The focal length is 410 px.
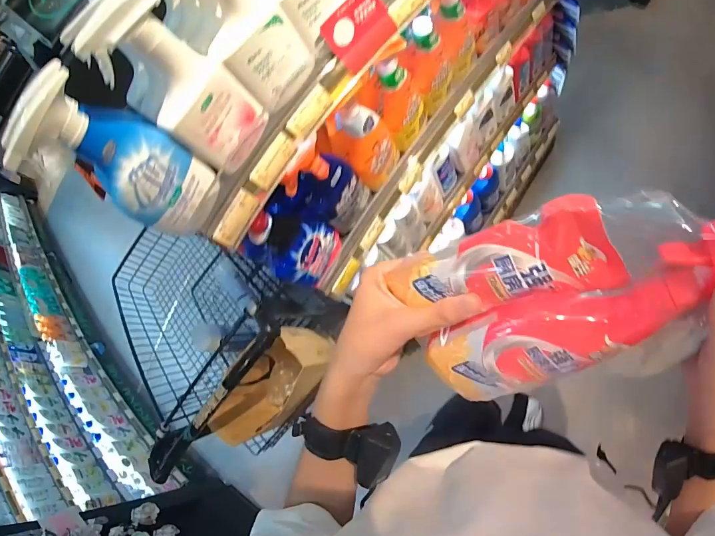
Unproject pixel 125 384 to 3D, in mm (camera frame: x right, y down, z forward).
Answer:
(-1326, 595, 1946)

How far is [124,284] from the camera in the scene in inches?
43.80

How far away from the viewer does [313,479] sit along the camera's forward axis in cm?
35.8

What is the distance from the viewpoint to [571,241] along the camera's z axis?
0.837ft

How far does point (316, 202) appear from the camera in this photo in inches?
26.79

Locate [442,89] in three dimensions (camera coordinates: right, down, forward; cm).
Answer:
(14.7, -34.4, 72.0)

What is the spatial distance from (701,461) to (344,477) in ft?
1.158

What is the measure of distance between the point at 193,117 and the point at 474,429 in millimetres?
629

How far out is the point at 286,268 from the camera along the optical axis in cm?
70.6

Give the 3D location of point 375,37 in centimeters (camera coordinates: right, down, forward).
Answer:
(0.7, -30.5, 48.4)

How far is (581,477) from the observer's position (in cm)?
35.1

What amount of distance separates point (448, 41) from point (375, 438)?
65.9 cm

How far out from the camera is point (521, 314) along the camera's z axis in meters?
0.292

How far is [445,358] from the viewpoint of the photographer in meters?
0.335

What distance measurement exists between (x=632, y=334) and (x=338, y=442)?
0.903ft

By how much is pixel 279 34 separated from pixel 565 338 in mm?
416

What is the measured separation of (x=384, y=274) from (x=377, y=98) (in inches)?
18.24

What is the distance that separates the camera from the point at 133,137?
13.57 inches
